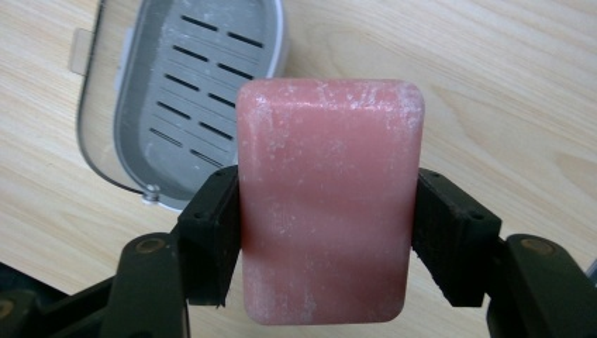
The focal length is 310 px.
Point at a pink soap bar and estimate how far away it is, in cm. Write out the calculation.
Location: (330, 131)
Endpoints: (241, 202), (413, 202)
Span in the image = 413 - 241 = 172 px
Physical span ~ 4.5 cm
Distance = focal length * physical span / span in the image = 310 * 4.5 / 172 = 8.1 cm
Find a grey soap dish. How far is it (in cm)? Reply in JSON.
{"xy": [180, 49], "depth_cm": 17.1}
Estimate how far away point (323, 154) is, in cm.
7.6
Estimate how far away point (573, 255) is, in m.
0.195
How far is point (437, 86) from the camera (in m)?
0.186
